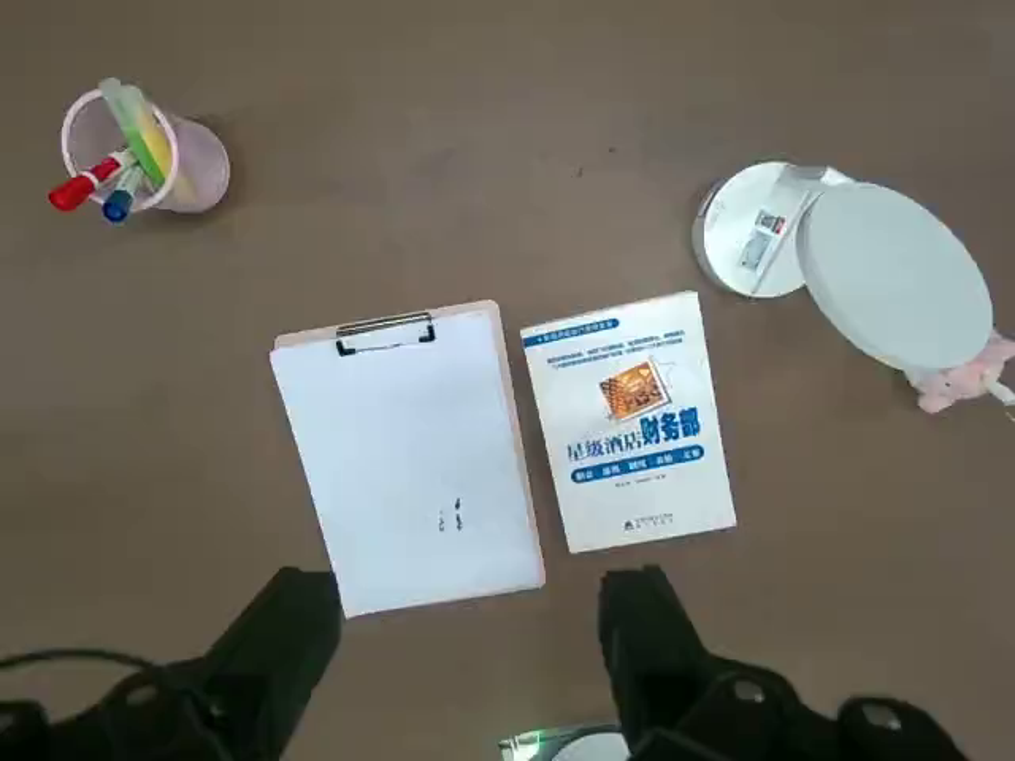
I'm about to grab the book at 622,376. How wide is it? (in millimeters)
My estimate is 167 millimeters.

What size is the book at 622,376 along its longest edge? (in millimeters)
My estimate is 241 millimeters.

